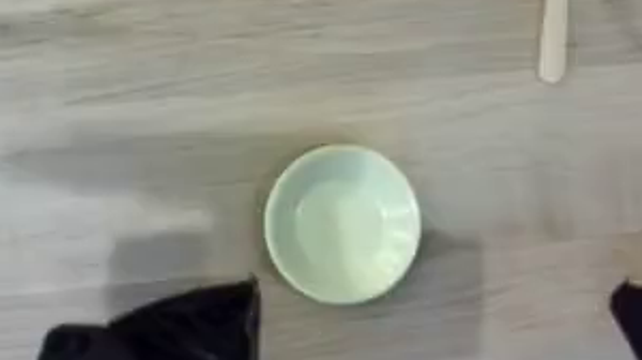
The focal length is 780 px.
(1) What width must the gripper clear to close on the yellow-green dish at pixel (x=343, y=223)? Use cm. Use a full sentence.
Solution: Side to side, the width of the yellow-green dish at pixel (x=343, y=223) is about 8.2 cm.
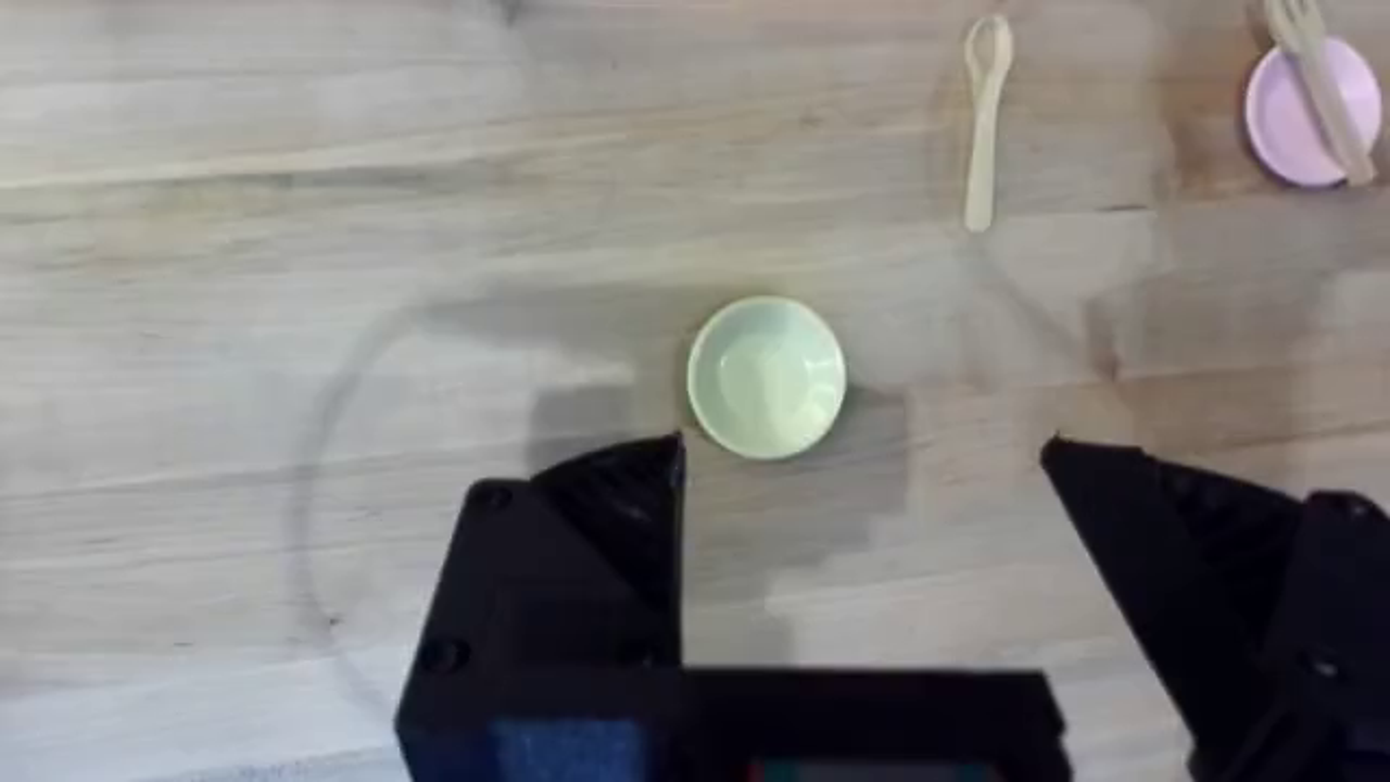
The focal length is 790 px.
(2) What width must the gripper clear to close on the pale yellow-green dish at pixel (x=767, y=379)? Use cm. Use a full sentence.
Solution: Side to side, the width of the pale yellow-green dish at pixel (x=767, y=379) is about 8.1 cm.
